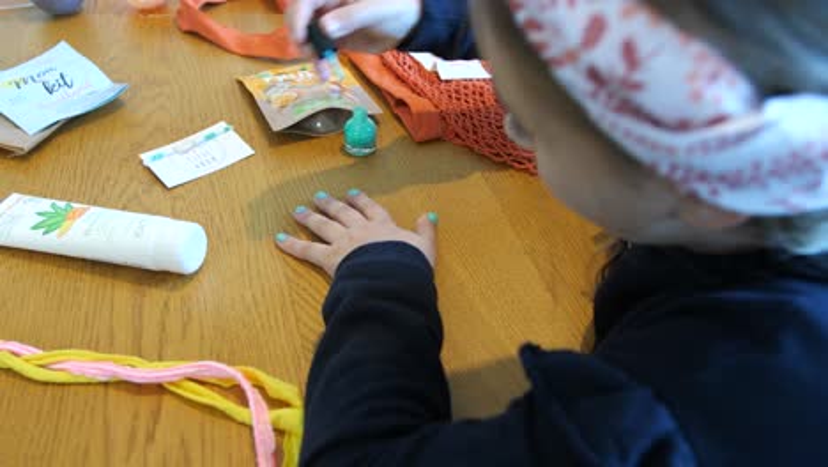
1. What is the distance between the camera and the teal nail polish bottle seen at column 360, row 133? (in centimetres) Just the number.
85.2
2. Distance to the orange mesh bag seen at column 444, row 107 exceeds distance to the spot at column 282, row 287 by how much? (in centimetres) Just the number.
14.1
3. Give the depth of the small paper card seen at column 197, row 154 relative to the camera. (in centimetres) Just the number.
84.5
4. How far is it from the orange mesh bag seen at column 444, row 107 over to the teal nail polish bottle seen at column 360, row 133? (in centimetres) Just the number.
8.3
